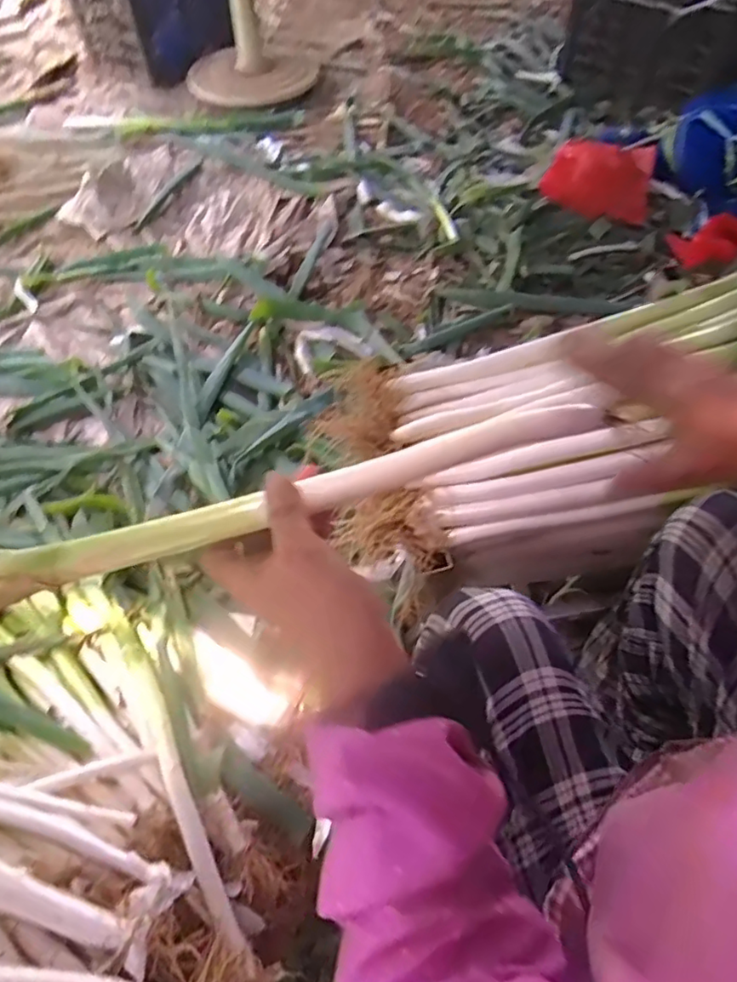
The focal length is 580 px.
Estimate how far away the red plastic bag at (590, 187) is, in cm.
144.7
